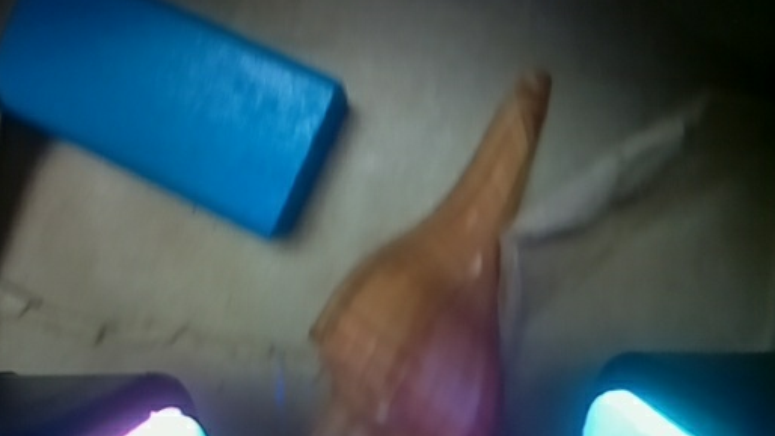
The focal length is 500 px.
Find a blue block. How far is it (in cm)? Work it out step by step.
Pixel: (125, 76)
Edge pixels: (9, 20), (318, 167)
Apparent size = sqrt((318 - 9)**2 + (167 - 20)**2) = 342 px
True size ~ 6.4 cm
Distance from the camera = focal length * true size / apparent size = 500 * 6.4 / 342 = 9.4 cm
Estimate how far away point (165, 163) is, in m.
0.09
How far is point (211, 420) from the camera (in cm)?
10.1
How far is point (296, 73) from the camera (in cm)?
8.6
